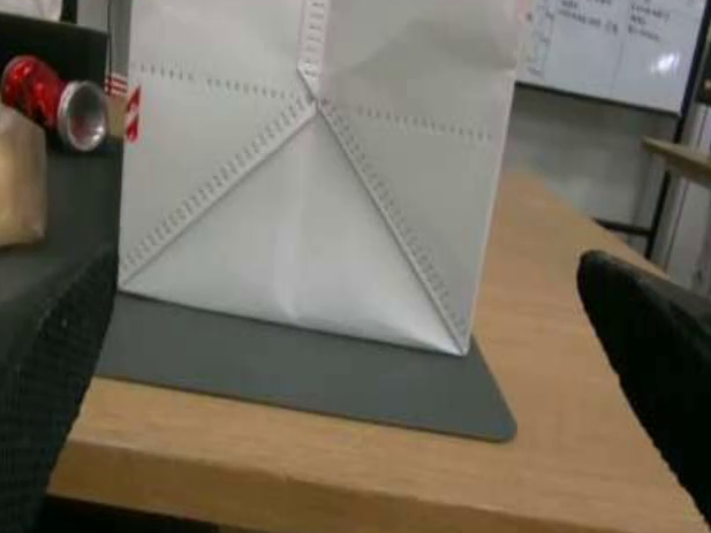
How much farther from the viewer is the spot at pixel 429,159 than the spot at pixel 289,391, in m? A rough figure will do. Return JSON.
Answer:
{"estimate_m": 0.04}
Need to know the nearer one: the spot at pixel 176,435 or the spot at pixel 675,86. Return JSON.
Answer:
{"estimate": "spot at pixel 176,435"}
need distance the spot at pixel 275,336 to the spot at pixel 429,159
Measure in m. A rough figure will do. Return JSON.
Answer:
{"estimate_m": 0.10}
